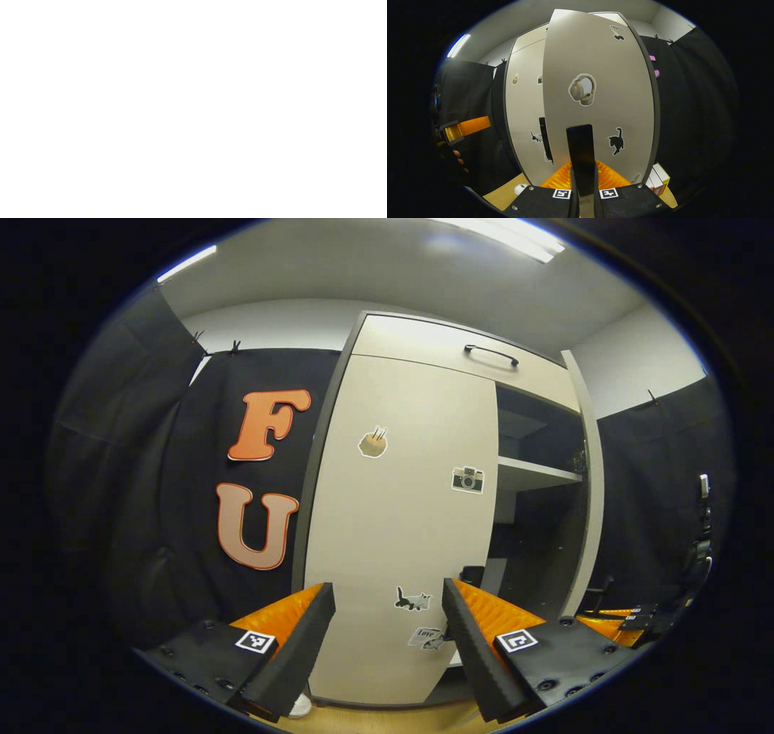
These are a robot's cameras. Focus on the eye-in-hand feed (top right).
Compute the depth of the spot at (653, 89) in camera coordinates. (Unit: centimeters) No need to be exact. Digits only. -> 13
Between the spot at (566, 78) and the spot at (668, 77), which is nearer the lens? -> spot at (566, 78)
Tell me the distance between the spot at (578, 104) and the spot at (668, 77). (Unit: centimeters) No need to be exact. Digits only. -> 86
Q: distance between the spot at (588, 119) and the spot at (653, 89)? (Unit: centimeters) No need to be exact. Digits only. -> 12
i need the depth for the spot at (647, 84)
(Unit: centimeters) No need to be exact. Digits only. -> 13
How far is the spot at (588, 119) from where the picture was taken? (Unit: centimeters) No need to be exact. Digits only. -> 12
As seen in the photo, which lies farther from the camera: the spot at (518, 98) or the spot at (578, 104)? -> spot at (518, 98)
